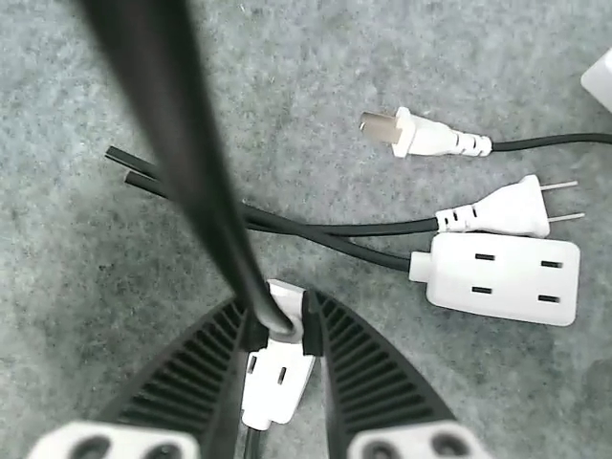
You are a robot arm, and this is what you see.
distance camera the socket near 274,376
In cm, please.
Depth: 16.7 cm.
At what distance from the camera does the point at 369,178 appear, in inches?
Close to 7.3 in.
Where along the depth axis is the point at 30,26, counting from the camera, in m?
0.223 m.
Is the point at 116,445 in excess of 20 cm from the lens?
no
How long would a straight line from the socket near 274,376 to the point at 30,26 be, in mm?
I get 213 mm.
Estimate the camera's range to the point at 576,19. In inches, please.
Around 7.1 in.
